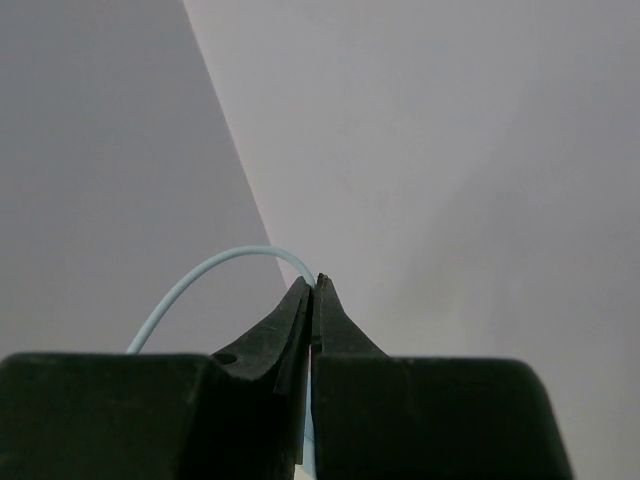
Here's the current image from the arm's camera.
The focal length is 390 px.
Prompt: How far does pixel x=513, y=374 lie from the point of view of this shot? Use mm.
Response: I'd estimate 33 mm.

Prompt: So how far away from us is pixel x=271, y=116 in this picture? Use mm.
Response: Depth: 389 mm.

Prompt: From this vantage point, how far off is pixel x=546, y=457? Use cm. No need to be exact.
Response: Roughly 3 cm.

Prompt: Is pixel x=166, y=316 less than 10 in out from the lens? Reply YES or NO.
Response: NO.

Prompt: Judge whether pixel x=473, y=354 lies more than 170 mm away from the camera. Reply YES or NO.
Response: YES.

